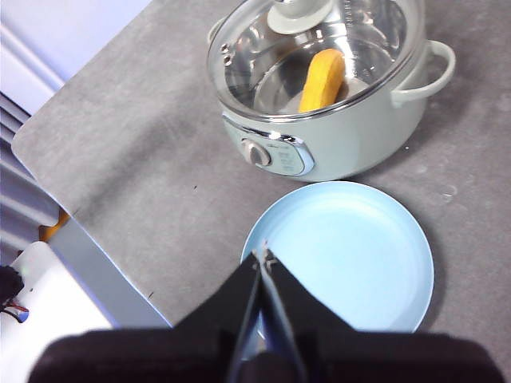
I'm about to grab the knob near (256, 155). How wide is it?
Roughly 1.4 inches.

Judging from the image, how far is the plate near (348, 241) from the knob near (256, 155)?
Roughly 5.5 inches.

